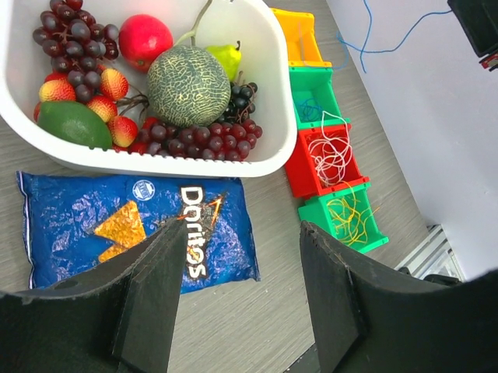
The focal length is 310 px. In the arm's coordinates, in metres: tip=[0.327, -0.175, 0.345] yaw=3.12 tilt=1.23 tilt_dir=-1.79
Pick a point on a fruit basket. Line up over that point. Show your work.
Fruit basket: pixel (23, 70)
Spot straight below the gripper: (132, 264)
Offset right in the picture ≈ -0.149 m
Offset up in the picture ≈ 0.197 m
Picture right, in the arm's axes = (cos(yaw), sin(yaw)) = (cos(3.12), sin(3.12)) = (-1.000, 0.022)
Picture up, in the arm's axes = (-sin(yaw), cos(yaw)) = (-0.022, -1.000)
Move = offset right · picture right + offset up · picture up = -0.149 · (-1.000, 0.022) + 0.197 · (-0.022, -1.000) = (0.145, -0.200) m
Goal = tip + move = (0.327, -0.175) + (0.145, -0.200) = (0.472, -0.375) m
Length of the move = √(0.145² + (-0.200)²) = 0.247 m
Already lined up (within 0.02 m)? 0.247 ≥ 0.02, so no
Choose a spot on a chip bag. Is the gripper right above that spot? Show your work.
Chip bag: pixel (82, 221)
Spot straight below the gripper: (132, 264)
Offset right in the picture ≈ -0.070 m
Offset up in the picture ≈ 0.047 m
Picture right, in the arm's axes = (cos(yaw), sin(yaw)) = (cos(3.12), sin(3.12)) = (-1.000, 0.022)
Picture up, in the arm's axes = (-sin(yaw), cos(yaw)) = (-0.022, -1.000)
Move = offset right · picture right + offset up · picture up = -0.070 · (-1.000, 0.022) + 0.047 · (-0.022, -1.000) = (0.069, -0.049) m
Goal = tip + move = (0.327, -0.175) + (0.069, -0.049) = (0.396, -0.224) m
Length of the move = √(0.069² + (-0.049)²) = 0.085 m
Lined up (within 0.02 m)? 0.085 ≥ 0.02, so no
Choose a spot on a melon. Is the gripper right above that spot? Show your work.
Melon: pixel (187, 81)
Spot straight below the gripper: (132, 264)
Offset right in the picture ≈ 0.024 m
Offset up in the picture ≈ 0.224 m
Picture right, in the arm's axes = (cos(yaw), sin(yaw)) = (cos(3.12), sin(3.12)) = (-1.000, 0.022)
Picture up, in the arm's axes = (-sin(yaw), cos(yaw)) = (-0.022, -1.000)
Move = offset right · picture right + offset up · picture up = 0.024 · (-1.000, 0.022) + 0.224 · (-0.022, -1.000) = (-0.029, -0.223) m
Goal = tip + move = (0.327, -0.175) + (-0.029, -0.223) = (0.298, -0.398) m
Length of the move = √((-0.029)² + (-0.223)²) = 0.225 m
Lined up (within 0.02 m)? 0.225 ≥ 0.02, so no
